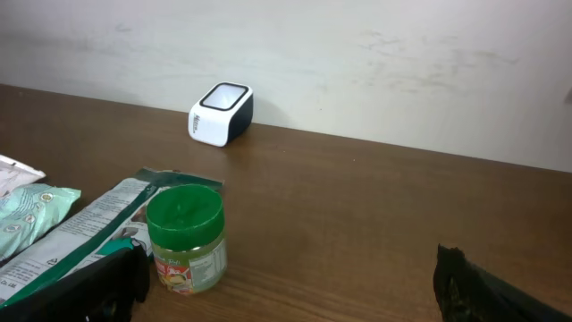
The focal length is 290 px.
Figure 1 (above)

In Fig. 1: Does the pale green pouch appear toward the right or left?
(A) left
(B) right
A
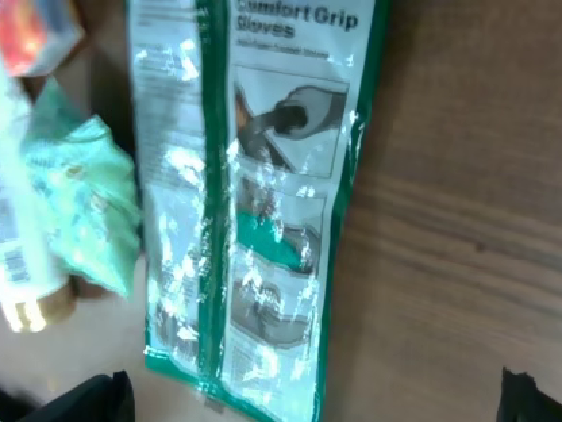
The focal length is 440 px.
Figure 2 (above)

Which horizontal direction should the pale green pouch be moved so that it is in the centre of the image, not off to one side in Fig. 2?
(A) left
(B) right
B
